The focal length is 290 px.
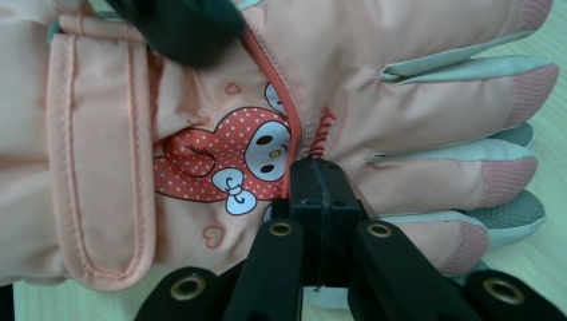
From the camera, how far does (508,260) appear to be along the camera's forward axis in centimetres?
12.4

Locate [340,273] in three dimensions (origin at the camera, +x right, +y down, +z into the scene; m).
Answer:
(0.015, 0.031, 0.078)

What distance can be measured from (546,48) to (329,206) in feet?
0.638

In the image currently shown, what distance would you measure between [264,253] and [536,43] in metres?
0.217

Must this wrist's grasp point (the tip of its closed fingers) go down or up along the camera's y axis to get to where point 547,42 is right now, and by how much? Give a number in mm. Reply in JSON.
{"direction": "up", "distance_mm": 79}

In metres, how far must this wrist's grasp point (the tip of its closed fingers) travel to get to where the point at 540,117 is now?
0.139

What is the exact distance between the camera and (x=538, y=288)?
0.120m

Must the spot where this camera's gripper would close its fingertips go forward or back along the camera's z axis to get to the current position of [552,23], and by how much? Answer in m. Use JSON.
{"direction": "forward", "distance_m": 0.071}

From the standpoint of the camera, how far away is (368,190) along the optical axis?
10.2cm

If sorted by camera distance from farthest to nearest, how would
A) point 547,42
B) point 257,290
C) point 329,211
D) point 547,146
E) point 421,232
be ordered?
point 547,42, point 547,146, point 421,232, point 329,211, point 257,290

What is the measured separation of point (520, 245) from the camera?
0.127m

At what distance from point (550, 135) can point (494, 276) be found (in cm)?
13.9

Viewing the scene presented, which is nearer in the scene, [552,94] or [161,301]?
[161,301]

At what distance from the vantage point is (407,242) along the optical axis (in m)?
0.064

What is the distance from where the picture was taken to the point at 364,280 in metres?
0.067

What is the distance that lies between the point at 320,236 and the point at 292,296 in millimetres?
28

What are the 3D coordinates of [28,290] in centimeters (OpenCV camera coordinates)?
(-12.7, 6.5, 14.5)

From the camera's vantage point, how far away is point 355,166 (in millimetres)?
104

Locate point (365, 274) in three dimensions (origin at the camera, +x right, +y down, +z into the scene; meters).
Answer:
(0.018, 0.025, 0.062)

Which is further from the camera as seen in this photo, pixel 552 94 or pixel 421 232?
pixel 552 94

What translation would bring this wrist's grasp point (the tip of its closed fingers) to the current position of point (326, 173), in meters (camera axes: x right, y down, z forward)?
(0.005, -0.002, -0.020)

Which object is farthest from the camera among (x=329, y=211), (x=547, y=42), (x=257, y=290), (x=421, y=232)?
(x=547, y=42)

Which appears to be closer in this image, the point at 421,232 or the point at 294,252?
the point at 294,252

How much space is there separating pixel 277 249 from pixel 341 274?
0.026 meters

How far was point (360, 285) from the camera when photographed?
0.070 meters

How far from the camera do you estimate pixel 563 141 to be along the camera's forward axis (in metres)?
0.147
